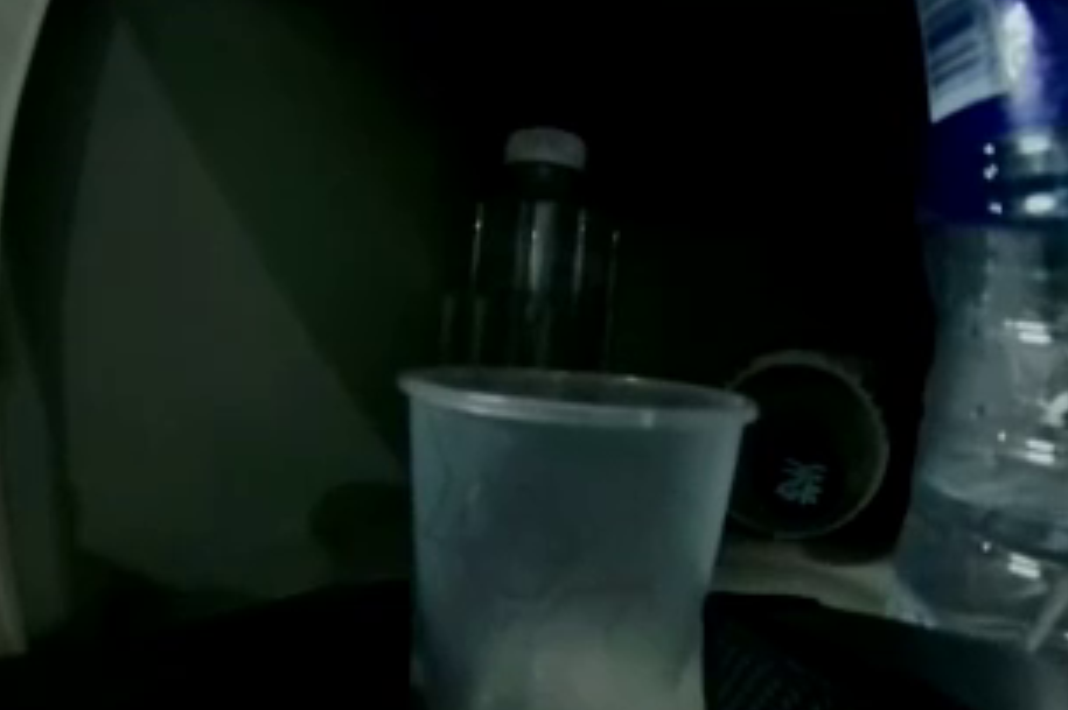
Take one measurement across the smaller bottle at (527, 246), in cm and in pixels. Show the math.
Actual size ≈ 6.8 cm
Edge pixels: (470, 243), (613, 252)
Size in the image = √((613 − 470)² + (252 − 243)²) = 143 px
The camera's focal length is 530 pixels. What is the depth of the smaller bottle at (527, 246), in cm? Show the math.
Distance from the camera = focal length × actual size / size in the image = 530 × 6.8 / 143 = 25.2 cm
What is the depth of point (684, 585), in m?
0.079
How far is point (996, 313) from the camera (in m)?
0.072
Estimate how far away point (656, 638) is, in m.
0.077
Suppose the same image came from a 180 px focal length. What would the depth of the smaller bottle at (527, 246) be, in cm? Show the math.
Distance from the camera = focal length × actual size / size in the image = 180 × 6.8 / 143 = 8.6 cm
